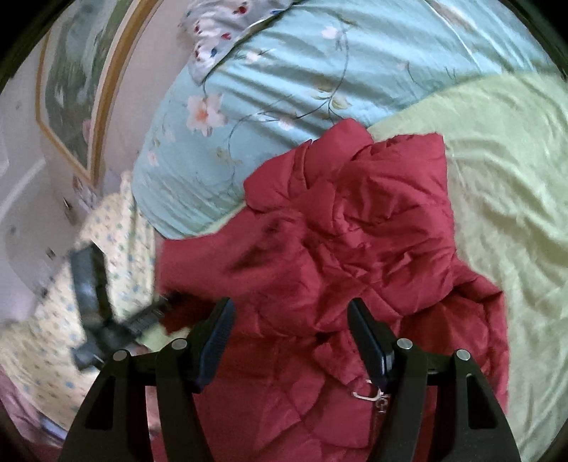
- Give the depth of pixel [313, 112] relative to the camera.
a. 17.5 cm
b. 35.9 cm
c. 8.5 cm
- b. 35.9 cm
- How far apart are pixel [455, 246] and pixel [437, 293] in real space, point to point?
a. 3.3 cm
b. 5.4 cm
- b. 5.4 cm
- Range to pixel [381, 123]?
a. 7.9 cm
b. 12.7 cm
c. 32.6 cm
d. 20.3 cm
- c. 32.6 cm
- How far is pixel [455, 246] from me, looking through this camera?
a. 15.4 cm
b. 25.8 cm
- a. 15.4 cm
